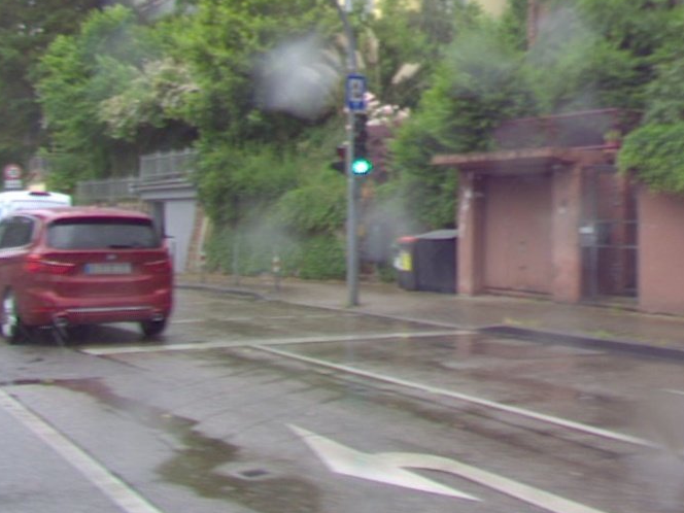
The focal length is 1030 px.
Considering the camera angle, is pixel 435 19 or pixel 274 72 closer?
pixel 274 72

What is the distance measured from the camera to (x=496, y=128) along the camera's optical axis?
18.9m

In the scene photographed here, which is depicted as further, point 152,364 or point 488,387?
point 488,387

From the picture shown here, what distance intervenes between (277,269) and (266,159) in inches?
207

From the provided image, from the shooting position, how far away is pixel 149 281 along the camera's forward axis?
42.1ft

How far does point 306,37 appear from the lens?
93.3ft

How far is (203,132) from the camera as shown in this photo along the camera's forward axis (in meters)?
30.5

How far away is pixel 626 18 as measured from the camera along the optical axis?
1876cm

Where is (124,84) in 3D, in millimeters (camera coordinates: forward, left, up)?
(39622, 7640, 6078)

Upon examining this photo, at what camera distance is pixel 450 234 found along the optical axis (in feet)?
66.0

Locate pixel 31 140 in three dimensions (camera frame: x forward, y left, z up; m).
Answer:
(55.78, 15.04, 5.73)

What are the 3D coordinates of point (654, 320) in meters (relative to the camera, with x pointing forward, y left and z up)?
(13.86, -4.32, -0.90)

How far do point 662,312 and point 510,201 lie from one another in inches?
171

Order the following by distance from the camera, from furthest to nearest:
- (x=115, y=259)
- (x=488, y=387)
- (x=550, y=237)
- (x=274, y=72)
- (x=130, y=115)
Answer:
(x=130, y=115) > (x=274, y=72) > (x=488, y=387) > (x=550, y=237) > (x=115, y=259)

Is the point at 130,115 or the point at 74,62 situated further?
the point at 74,62

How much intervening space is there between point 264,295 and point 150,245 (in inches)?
376

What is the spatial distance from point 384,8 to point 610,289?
20846 millimetres

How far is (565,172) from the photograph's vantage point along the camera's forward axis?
16.0 metres

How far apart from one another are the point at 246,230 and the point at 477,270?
35.6 feet

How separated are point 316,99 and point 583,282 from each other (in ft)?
53.2

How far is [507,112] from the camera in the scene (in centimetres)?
1876

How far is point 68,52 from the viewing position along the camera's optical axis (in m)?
43.9

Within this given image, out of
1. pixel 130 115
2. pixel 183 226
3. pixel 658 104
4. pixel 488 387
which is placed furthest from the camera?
pixel 130 115
